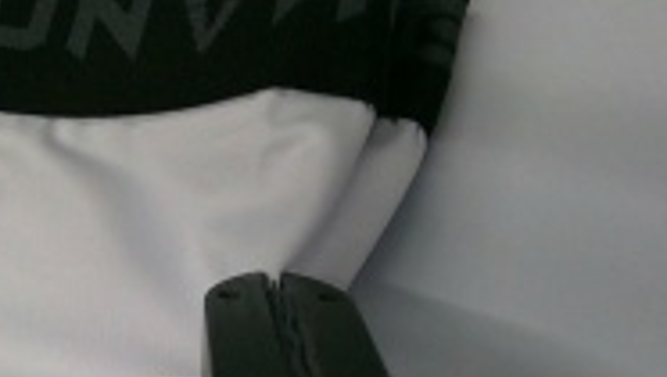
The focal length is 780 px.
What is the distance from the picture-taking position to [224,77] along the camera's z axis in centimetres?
13.0

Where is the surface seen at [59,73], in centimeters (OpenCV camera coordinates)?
(-5.0, -2.1, 13.9)

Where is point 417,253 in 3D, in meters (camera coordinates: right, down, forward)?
(0.013, 0.010, 0.127)

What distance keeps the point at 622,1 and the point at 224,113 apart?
0.233 ft

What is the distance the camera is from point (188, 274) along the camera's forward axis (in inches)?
4.36

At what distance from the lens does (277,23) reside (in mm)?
127

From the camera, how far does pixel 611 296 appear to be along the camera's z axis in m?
0.117

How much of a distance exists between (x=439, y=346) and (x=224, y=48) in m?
0.059

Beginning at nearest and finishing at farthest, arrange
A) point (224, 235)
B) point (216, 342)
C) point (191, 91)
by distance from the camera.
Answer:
point (216, 342)
point (224, 235)
point (191, 91)

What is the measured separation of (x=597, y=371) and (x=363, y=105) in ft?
0.166

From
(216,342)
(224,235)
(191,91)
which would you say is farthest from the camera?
(191,91)

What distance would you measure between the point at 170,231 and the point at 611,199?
0.216 feet

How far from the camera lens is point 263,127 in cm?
11.2

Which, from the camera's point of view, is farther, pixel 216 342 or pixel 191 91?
pixel 191 91

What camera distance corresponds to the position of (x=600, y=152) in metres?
0.130

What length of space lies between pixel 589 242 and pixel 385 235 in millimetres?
29

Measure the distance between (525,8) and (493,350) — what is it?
66 millimetres

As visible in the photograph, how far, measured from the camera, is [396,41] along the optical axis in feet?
0.476

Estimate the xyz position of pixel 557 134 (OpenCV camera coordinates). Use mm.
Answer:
(35, -8, 134)

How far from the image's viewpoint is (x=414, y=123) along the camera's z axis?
13.7cm

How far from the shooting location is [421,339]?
119 millimetres

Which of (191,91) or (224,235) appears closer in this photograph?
(224,235)
